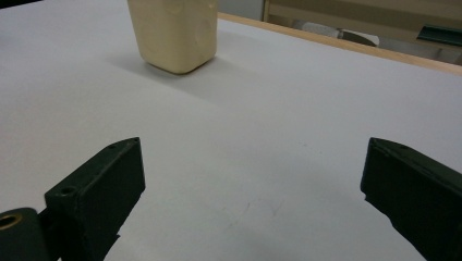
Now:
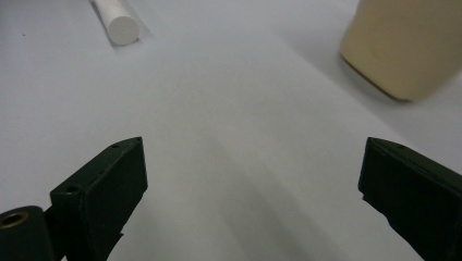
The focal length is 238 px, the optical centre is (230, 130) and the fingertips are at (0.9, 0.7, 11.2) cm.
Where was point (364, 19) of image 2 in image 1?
[137, 30]
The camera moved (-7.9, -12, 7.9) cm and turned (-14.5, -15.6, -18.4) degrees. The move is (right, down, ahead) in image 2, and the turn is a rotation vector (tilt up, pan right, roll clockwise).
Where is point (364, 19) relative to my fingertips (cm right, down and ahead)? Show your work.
In image 1: (137, 30)
Lens distortion: small
Without the rotation = (137, 30) rotated by (14.5, 15.6, 18.4) degrees = (246, -61)
Shift in x = 246 − 364 = -118 px
Pixels from centre = 246 − 230 = 16 px
Depth = (focal length × move right − pixels from centre × move ahead) ÷ shift = (238 × (-7.9) − 16 × 7.9) ÷ (-118) = (-1880.2 − 126.4) ÷ (-118) = -2006.6 ÷ (-118) = 17.0 cm
Right of the camera ≈ 9.7 cm
Down from the camera ≈ -8.1 cm
Offset = (right, down, depth) − fingertips = (9.7, -8.1, 17.0) − (0.9, 0.7, 11.2) = (8.8, -8.8, 5.8) cm
Between the fingers? no
